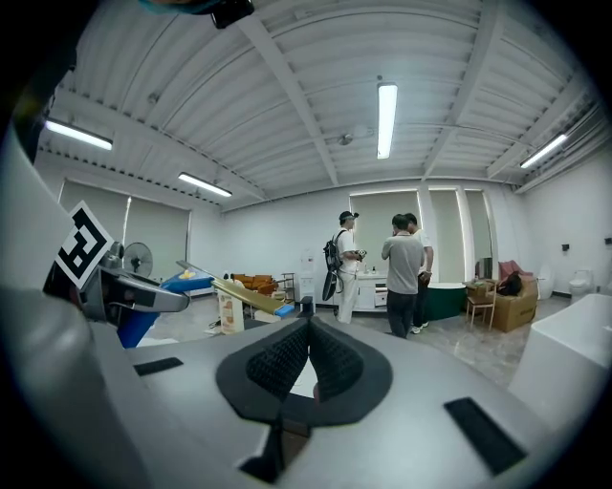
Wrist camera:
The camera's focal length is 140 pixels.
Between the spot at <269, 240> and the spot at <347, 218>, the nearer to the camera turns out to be the spot at <347, 218>.
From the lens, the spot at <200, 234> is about 4.33 m away.
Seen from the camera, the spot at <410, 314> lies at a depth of 1.44 m.
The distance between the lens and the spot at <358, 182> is 3.28 m.
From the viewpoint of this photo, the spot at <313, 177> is 3.46 m away.
